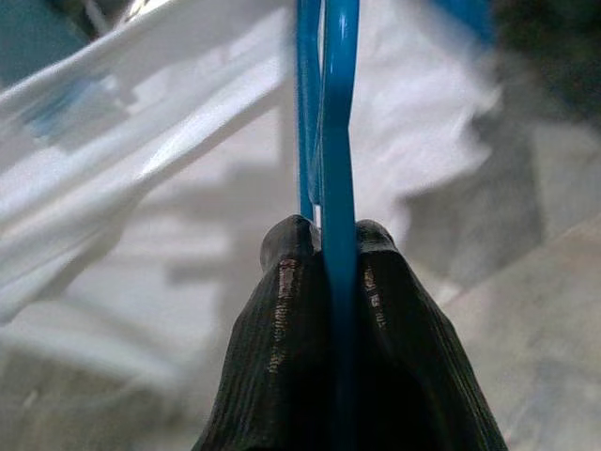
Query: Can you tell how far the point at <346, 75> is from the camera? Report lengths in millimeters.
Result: 83 mm
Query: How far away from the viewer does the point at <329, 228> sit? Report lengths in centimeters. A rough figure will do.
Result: 8 cm
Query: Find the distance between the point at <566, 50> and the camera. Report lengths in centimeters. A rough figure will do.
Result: 94 cm
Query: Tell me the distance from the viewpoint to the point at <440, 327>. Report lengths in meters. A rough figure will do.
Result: 0.06 m
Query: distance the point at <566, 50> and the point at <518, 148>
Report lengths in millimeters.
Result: 297 mm
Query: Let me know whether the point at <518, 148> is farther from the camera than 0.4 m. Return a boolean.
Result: true
